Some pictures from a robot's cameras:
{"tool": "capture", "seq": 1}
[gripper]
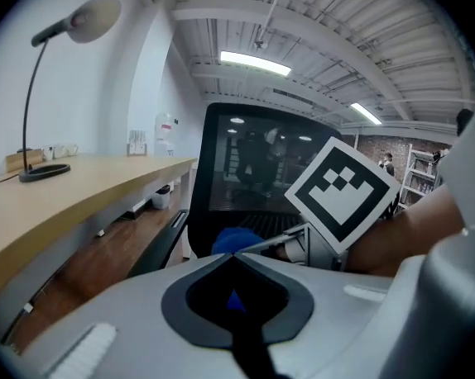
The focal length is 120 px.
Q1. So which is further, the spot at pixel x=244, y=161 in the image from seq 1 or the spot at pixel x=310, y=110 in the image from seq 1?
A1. The spot at pixel x=310, y=110 in the image from seq 1.

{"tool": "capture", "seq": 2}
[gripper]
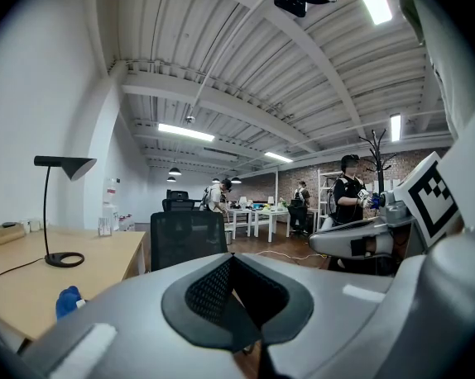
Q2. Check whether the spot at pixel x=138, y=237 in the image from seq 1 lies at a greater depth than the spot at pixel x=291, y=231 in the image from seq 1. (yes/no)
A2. Yes.

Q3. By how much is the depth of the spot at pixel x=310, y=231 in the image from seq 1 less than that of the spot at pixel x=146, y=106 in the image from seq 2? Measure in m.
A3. 1.960 meters.

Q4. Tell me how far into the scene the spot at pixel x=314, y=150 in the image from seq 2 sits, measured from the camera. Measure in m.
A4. 3.757 meters.

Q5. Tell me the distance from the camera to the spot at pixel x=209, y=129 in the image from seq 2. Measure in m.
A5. 3.408 meters.

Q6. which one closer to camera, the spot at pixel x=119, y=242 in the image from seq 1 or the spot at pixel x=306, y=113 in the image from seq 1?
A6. The spot at pixel x=119, y=242 in the image from seq 1.

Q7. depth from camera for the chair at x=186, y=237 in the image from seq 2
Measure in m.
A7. 0.722 meters.

